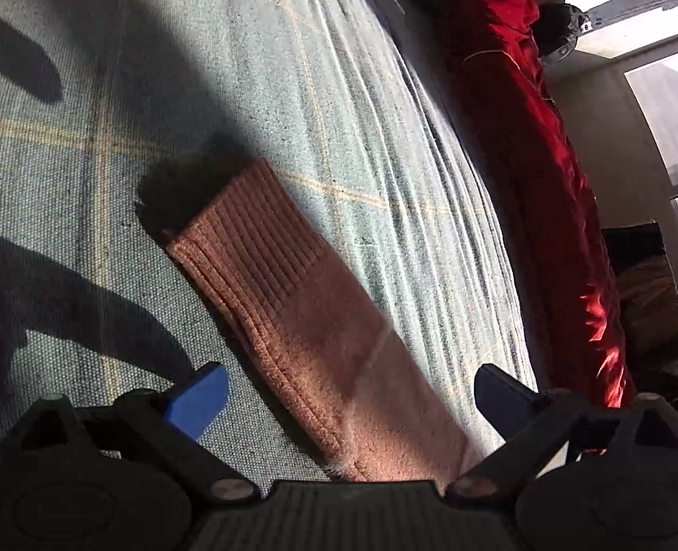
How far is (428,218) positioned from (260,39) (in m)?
0.219

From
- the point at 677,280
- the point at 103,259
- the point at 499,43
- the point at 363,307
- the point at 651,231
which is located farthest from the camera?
the point at 677,280

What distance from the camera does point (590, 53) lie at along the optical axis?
167.5cm

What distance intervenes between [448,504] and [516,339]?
1.618ft

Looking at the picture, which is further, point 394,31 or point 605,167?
point 605,167

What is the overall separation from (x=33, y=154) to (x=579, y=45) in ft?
7.347

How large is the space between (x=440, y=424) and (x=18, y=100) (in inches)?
12.00

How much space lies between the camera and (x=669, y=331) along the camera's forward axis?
1.302 meters

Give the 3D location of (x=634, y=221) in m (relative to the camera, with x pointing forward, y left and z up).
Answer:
(1.805, -1.590, 0.286)

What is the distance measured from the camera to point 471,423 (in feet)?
1.084

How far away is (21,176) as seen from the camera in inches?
4.35

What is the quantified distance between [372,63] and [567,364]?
558mm

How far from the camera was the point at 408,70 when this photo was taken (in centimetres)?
49.1

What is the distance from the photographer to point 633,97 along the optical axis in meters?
1.748

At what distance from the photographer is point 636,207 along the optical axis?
1.795 metres

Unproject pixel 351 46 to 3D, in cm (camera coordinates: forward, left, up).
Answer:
(36.5, -1.0, 22.5)

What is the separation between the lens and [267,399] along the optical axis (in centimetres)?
17.2

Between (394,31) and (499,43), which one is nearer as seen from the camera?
(394,31)

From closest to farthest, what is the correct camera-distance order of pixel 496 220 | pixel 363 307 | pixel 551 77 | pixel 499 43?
pixel 363 307
pixel 496 220
pixel 499 43
pixel 551 77

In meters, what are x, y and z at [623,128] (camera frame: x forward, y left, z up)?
(1.806, -1.585, 0.824)

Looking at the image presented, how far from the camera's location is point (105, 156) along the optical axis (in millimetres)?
140

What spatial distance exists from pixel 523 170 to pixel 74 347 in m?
0.708

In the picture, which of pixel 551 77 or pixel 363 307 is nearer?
pixel 363 307
